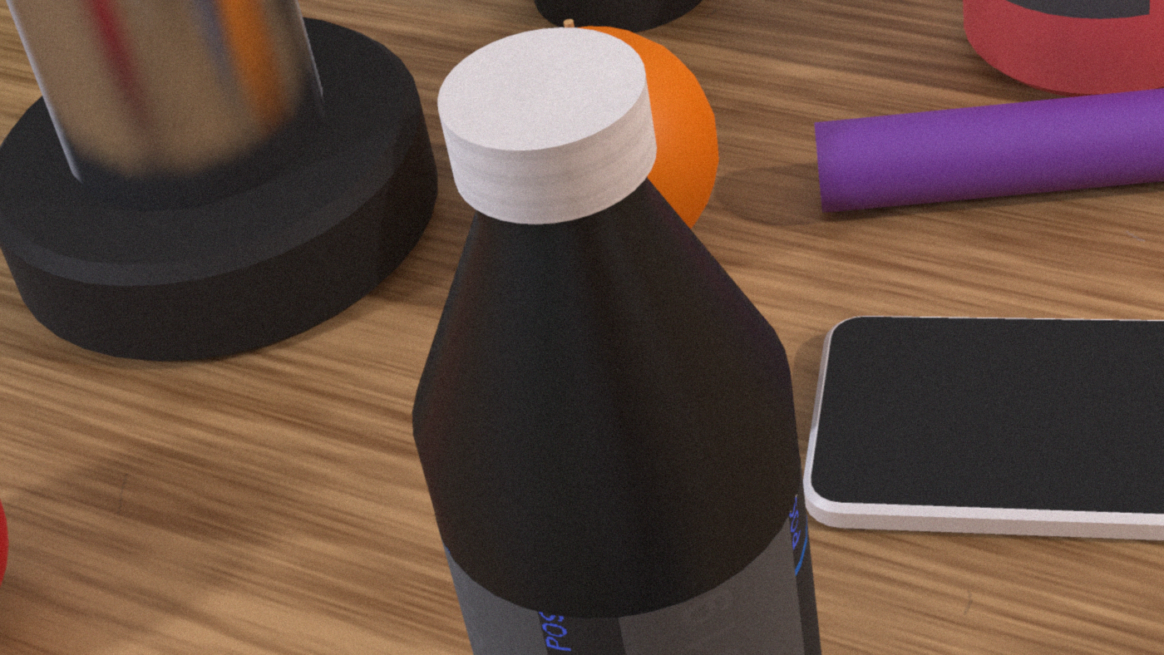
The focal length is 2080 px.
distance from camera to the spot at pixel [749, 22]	0.657 meters
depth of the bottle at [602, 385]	0.305 meters
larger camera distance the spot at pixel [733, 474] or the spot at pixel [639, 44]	the spot at pixel [639, 44]
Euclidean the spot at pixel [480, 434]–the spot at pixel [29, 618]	0.234 meters
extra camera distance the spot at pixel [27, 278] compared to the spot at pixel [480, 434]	0.258 meters
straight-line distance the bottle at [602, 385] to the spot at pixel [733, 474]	0.026 meters
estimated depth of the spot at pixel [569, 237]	0.297 meters
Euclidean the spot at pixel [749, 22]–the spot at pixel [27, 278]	0.237 meters
